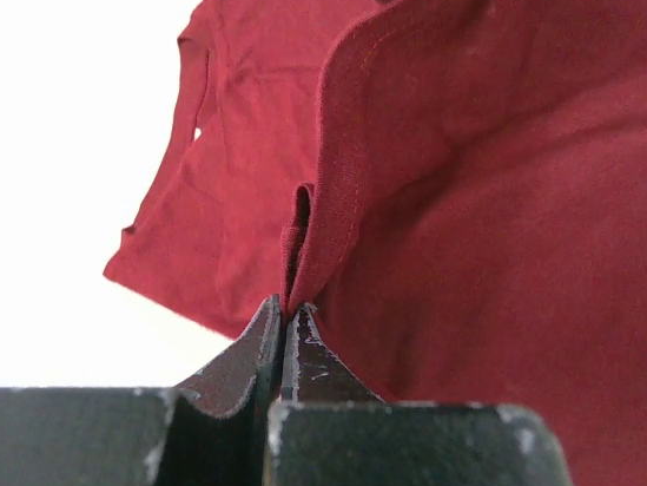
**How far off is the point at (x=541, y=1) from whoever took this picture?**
About 188 millimetres

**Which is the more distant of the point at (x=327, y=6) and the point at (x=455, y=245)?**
The point at (x=327, y=6)

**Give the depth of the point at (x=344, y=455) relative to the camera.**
About 31 millimetres

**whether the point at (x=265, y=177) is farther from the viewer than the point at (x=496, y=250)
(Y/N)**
Y

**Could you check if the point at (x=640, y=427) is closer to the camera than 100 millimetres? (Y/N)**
N

